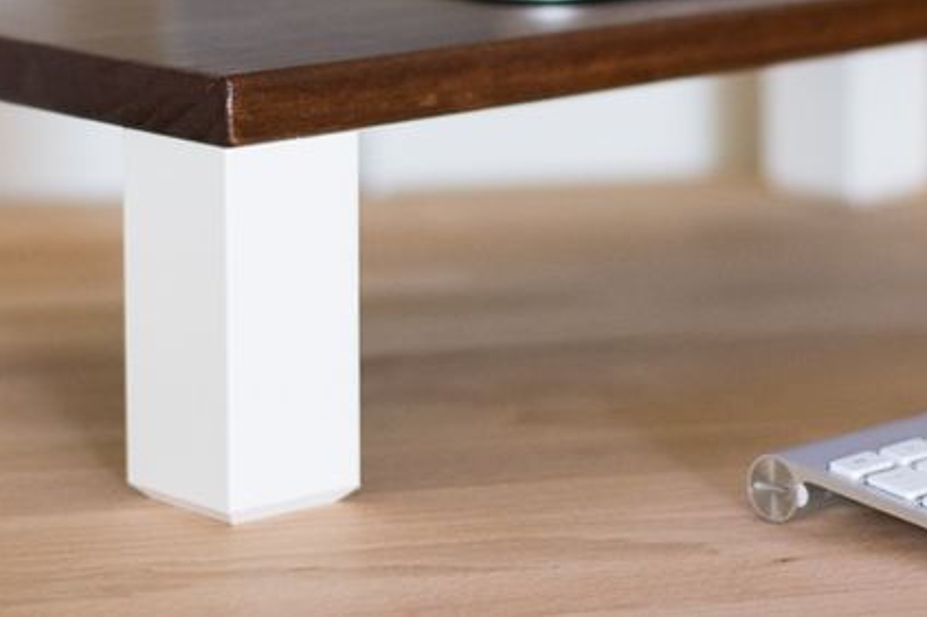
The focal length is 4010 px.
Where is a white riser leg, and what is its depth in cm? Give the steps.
Pixel: (240, 326)
Endpoints: (236, 150), (249, 519)
Size in the image = √((249 - 236)² + (519 - 150)²) = 369 px
Real size ≈ 7.5 cm
Distance from the camera = focal length × real size / size in the image = 4010 × 7.5 / 369 = 81.5 cm
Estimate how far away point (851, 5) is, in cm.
90.1
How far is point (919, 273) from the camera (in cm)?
103.8
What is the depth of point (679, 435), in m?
0.880
